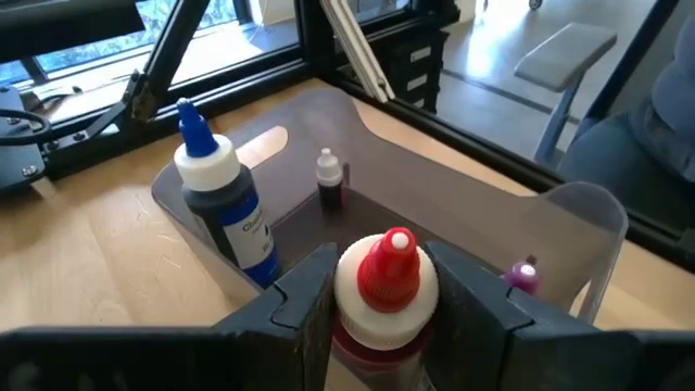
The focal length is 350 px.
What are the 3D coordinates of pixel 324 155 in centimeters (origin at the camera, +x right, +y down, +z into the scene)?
(-1.9, -3.0, 24.7)

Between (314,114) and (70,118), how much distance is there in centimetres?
27.3

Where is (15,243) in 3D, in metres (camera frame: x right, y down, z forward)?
(-0.252, 0.034, 0.262)

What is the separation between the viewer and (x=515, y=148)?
1655 mm

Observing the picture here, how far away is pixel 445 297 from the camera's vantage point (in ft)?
0.282

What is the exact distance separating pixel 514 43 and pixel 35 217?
292.4cm

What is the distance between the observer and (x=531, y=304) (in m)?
0.066

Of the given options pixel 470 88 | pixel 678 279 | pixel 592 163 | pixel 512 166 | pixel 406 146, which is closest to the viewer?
pixel 678 279

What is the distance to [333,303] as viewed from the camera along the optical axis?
86 millimetres

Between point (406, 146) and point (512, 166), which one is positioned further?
point (406, 146)

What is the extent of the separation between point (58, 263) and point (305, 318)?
0.274m

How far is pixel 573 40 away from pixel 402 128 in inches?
22.17

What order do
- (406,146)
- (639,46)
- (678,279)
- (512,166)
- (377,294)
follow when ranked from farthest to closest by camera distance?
(639,46)
(406,146)
(512,166)
(678,279)
(377,294)

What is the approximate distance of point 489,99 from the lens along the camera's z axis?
2003 millimetres

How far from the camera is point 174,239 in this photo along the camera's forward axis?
26.0 cm

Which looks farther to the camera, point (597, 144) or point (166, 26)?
point (597, 144)

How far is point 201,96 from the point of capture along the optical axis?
14.95 inches

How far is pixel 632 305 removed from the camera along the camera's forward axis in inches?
8.21

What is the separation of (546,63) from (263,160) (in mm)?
640

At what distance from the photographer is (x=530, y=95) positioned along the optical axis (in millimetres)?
2008

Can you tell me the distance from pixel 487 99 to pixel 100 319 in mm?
2120

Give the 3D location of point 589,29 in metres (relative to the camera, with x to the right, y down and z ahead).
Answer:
(0.483, -0.343, 0.704)
